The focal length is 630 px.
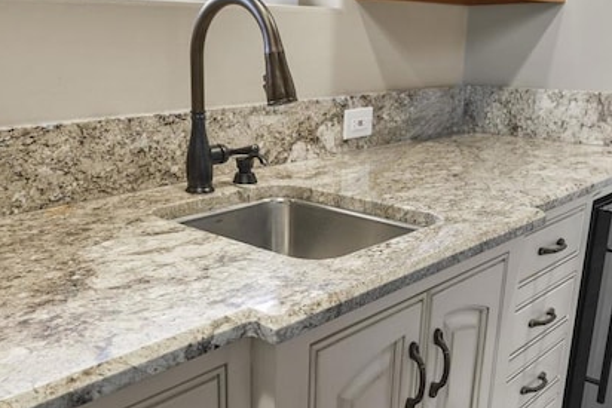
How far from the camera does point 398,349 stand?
3.09ft

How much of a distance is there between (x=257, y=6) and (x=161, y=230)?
15.9 inches

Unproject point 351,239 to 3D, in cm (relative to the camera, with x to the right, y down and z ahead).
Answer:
(9, 7, 125)

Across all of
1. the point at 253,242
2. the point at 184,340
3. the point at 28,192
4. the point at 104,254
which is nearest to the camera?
the point at 184,340

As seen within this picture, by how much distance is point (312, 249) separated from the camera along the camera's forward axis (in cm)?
131

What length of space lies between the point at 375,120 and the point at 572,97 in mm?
606

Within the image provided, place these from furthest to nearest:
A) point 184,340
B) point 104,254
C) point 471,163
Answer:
point 471,163, point 104,254, point 184,340

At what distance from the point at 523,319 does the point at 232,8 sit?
35.8 inches

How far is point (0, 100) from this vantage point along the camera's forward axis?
1.06 meters

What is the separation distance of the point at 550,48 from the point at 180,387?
1.71 m

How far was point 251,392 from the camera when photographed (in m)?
0.75

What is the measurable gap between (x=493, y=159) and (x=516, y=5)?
0.63 m

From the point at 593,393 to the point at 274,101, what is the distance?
1.23 meters

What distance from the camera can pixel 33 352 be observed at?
23.2 inches

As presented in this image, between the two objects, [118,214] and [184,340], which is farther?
[118,214]

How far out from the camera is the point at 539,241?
1280 millimetres

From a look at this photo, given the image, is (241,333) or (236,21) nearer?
(241,333)

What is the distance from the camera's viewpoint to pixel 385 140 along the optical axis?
1884mm

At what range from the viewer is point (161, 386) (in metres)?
0.65

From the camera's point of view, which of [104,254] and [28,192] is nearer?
[104,254]

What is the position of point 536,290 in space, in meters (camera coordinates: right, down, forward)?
(0.47, 0.18, 1.31)

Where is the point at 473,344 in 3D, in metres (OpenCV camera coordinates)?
(0.29, 0.25, 1.13)

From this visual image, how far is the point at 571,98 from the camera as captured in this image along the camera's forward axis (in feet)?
6.39
